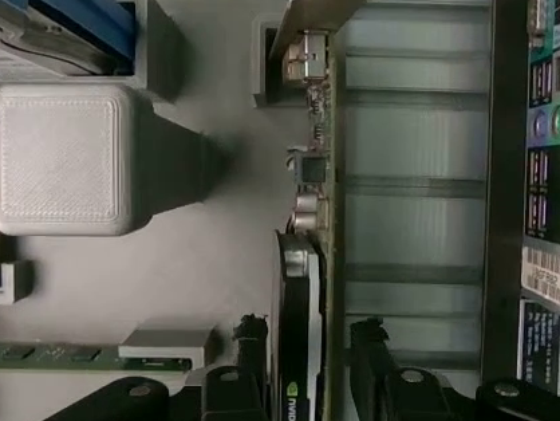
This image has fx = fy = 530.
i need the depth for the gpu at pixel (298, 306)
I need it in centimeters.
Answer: 16.3 centimeters.
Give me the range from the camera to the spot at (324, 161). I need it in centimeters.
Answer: 16.5 centimeters.
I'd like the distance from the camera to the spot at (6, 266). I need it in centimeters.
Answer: 23.1 centimeters.
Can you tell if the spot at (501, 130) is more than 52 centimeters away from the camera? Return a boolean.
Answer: False
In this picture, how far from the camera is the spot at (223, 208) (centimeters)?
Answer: 24.0 centimeters.
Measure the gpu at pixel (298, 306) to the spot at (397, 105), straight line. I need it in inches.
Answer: 4.6 inches.
